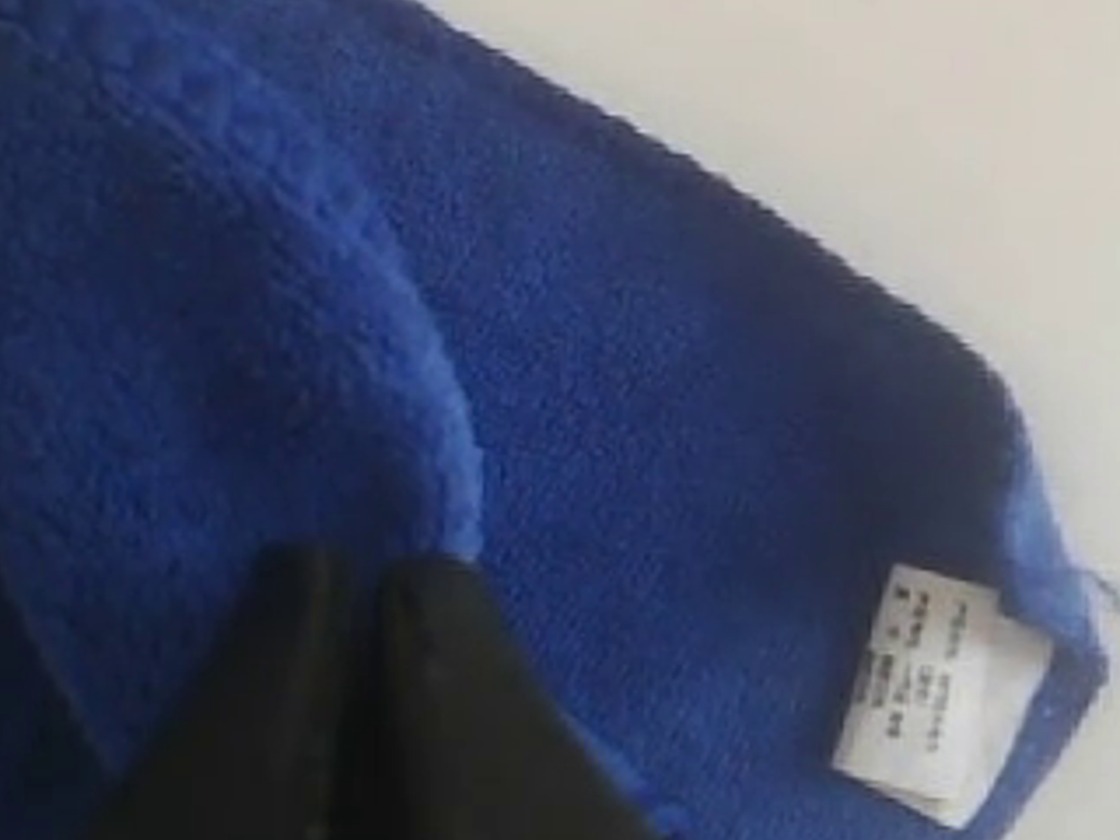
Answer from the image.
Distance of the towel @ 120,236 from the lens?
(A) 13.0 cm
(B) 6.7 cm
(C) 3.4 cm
A
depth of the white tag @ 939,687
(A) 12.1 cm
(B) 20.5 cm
B
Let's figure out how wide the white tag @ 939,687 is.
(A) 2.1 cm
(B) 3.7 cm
A
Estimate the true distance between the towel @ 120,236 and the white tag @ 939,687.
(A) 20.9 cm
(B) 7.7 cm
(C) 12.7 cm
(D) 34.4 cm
C
